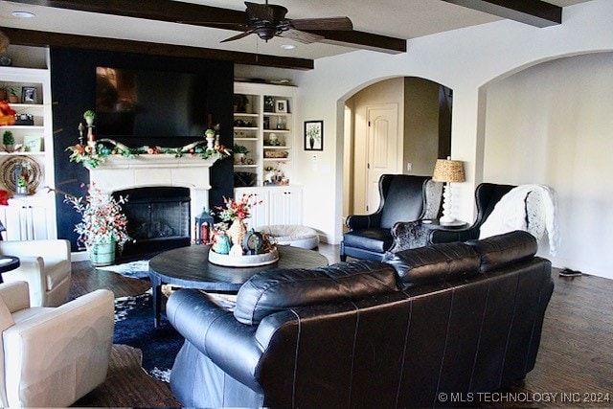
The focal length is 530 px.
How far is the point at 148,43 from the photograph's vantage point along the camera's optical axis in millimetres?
6824

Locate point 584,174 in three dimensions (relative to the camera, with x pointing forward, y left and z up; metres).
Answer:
(6.24, -3.26, 0.35)

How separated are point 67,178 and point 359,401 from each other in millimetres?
5497

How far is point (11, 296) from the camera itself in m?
3.22

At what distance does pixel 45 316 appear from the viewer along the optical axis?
276 cm

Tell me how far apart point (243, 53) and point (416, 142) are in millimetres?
3150

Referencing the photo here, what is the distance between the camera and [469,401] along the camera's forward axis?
297 cm

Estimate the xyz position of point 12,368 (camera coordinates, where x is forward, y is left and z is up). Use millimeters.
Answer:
(2656, 1467, -818)

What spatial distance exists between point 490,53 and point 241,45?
10.3 ft

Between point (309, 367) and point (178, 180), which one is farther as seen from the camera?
point (178, 180)

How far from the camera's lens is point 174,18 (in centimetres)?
485

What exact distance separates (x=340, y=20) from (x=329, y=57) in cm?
393

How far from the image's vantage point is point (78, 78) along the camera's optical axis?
21.7 ft

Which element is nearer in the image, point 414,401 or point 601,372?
point 414,401

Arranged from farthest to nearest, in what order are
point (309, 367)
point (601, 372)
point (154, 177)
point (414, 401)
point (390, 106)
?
point (390, 106) > point (154, 177) > point (601, 372) > point (414, 401) > point (309, 367)

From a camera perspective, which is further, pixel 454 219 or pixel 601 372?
pixel 454 219

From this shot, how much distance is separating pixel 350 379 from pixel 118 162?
17.5 feet

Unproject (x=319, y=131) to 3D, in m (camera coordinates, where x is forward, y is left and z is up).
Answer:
(8.20, -0.20, 1.12)

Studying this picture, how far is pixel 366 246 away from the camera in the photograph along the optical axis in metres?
5.79

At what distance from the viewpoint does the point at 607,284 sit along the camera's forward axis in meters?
5.75

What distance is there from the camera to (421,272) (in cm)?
257

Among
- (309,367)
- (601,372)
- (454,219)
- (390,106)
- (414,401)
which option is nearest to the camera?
(309,367)

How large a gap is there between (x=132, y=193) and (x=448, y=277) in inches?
214
